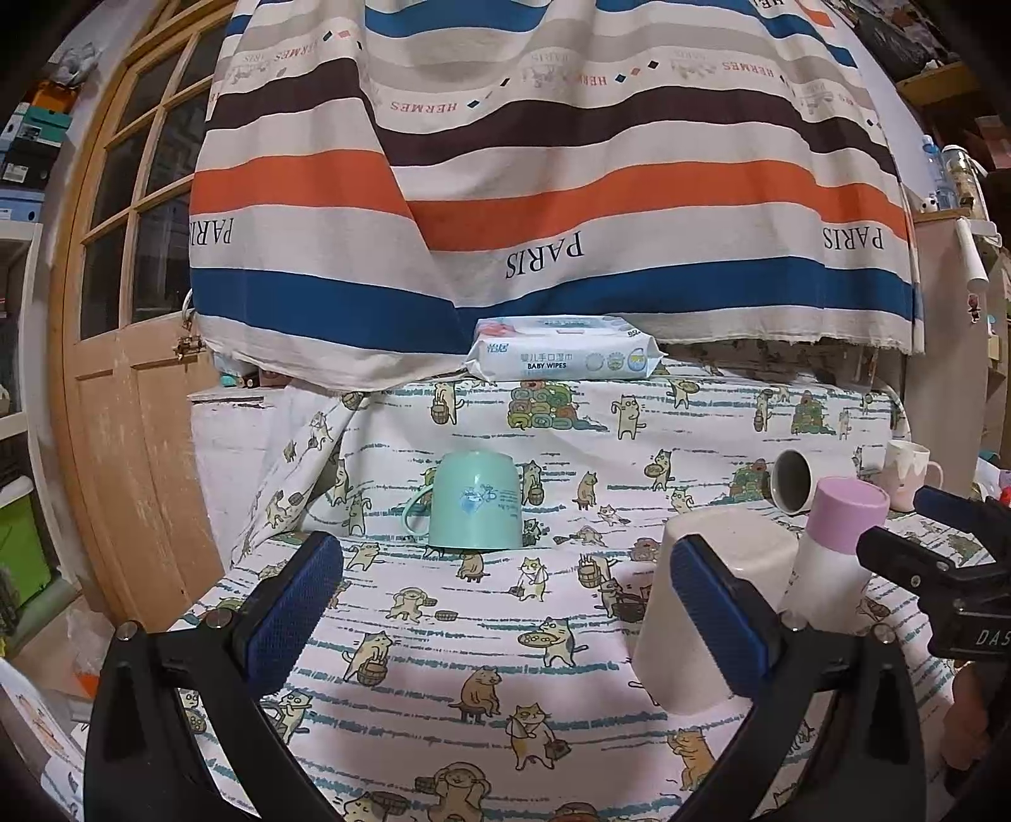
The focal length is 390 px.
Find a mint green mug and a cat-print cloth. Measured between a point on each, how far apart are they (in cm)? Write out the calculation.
Mint green mug: pixel (475, 486), depth ≈ 34.1 cm
Cat-print cloth: pixel (468, 689), depth ≈ 18.8 cm
Difference across the image ≈ 9.9 cm
Depth difference = 34.1 - 18.8 = 15.3 cm
Straight-line distance = √(difference across the image² + depth difference²) = √(9.9² + 15.3²) = 18.2 cm
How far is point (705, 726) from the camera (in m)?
0.140
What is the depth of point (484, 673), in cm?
20.2
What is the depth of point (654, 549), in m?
0.331
